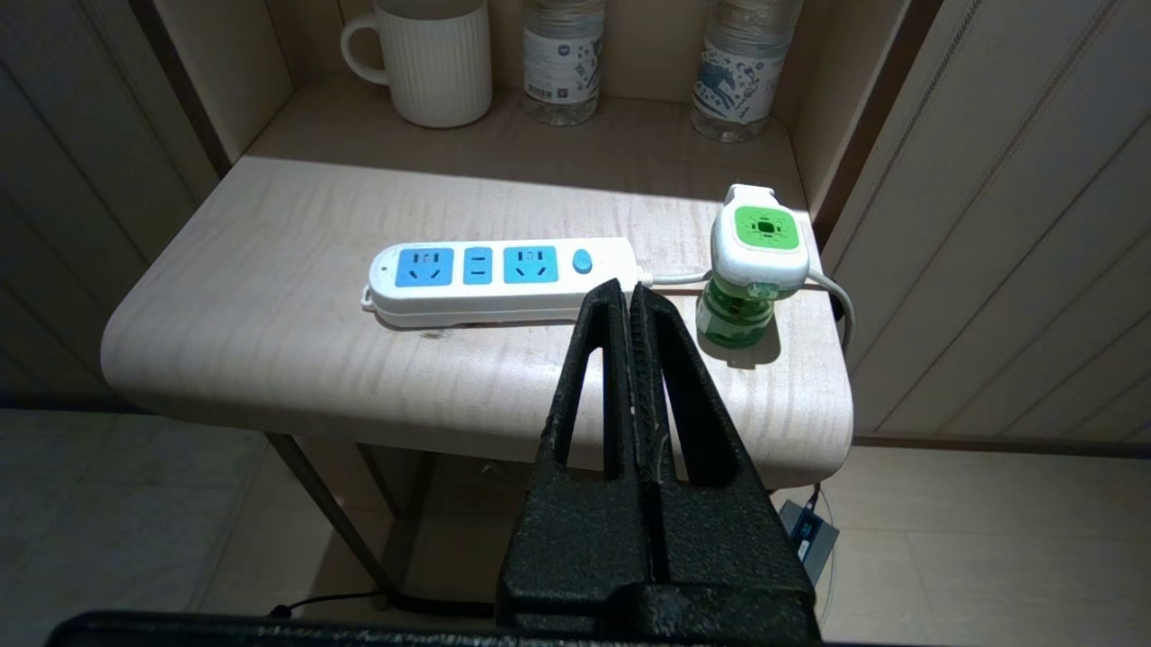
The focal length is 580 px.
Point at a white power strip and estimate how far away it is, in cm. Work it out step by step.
Position in the image: (500, 278)
Opposite edges: (499, 241), (502, 323)
Apparent size = √((502 - 499)² + (323 - 241)²) = 82 px
Real size ≈ 5.6 cm
Distance = focal length · real size / apparent size = 580 · 5.6 / 82 = 39.6 cm
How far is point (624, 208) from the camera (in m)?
0.46
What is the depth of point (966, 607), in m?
1.05
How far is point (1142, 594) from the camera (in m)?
1.06
